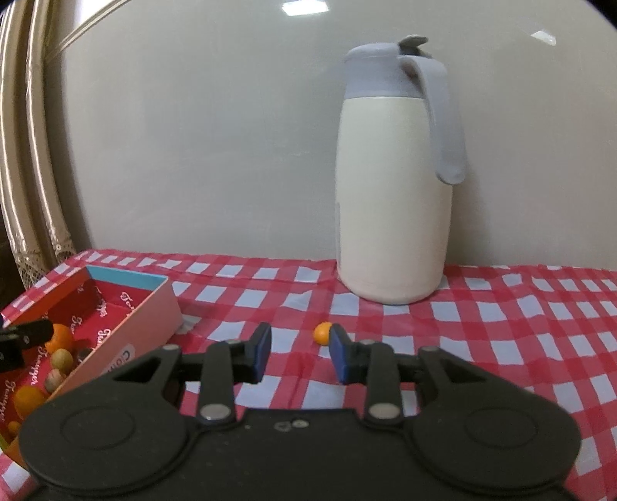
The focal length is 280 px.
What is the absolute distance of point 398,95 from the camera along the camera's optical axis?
210 mm

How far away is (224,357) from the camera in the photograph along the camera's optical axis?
0.08 m

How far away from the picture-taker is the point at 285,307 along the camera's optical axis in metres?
0.31

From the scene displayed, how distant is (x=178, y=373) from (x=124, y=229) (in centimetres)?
59.2

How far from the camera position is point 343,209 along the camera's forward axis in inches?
11.41

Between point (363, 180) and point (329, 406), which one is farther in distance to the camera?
point (363, 180)

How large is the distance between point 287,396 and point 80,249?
718 mm

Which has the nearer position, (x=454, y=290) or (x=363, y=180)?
(x=363, y=180)

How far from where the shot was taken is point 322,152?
385 millimetres

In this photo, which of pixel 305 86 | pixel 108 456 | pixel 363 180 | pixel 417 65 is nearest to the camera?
pixel 108 456

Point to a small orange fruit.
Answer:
(322, 332)

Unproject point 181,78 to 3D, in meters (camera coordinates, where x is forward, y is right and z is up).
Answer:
(0.375, -0.196, 0.302)

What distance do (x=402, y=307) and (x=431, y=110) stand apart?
0.654ft

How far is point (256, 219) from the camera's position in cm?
45.8

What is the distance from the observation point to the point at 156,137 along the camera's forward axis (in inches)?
17.04

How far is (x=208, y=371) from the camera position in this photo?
0.07 metres

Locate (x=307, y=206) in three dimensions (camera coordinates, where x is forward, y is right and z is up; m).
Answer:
(0.427, 0.010, 0.083)

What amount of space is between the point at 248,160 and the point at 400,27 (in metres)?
0.30
